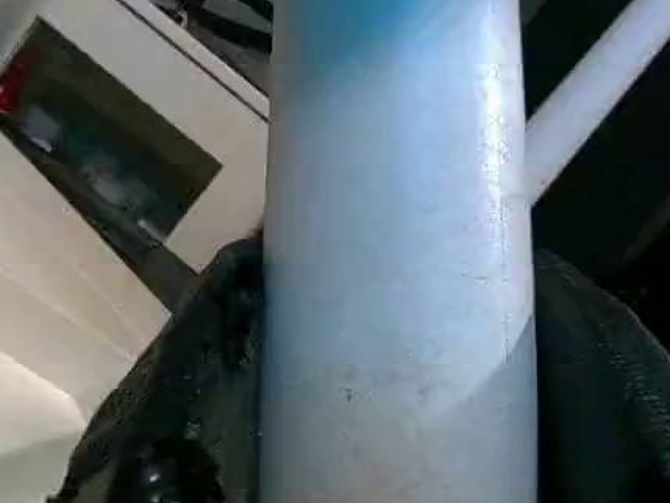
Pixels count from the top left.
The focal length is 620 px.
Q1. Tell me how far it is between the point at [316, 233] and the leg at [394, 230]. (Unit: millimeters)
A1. 11

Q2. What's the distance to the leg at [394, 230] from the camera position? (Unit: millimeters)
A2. 83

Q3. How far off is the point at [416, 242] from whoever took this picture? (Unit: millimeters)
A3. 83

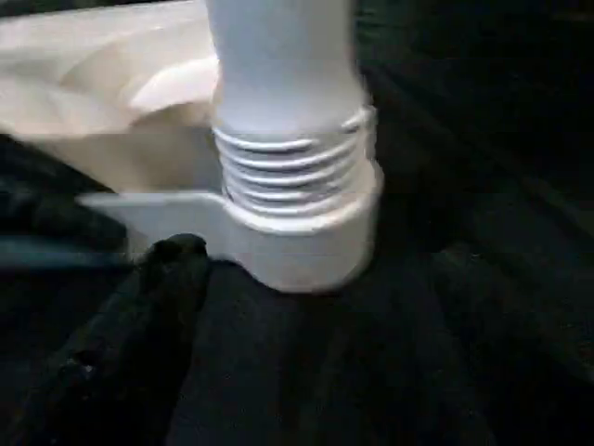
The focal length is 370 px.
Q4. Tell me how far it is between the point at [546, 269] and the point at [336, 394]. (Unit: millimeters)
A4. 94

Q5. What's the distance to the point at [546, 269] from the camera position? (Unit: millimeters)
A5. 138

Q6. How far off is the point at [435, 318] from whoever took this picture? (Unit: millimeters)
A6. 128

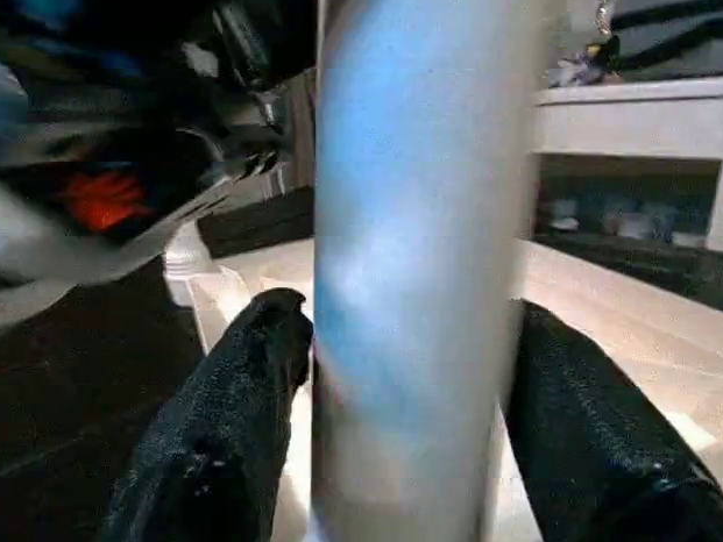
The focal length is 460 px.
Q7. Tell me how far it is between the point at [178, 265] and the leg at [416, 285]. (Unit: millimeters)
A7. 472

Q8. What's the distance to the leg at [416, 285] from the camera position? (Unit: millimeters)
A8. 81

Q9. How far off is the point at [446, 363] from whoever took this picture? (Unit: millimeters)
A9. 82

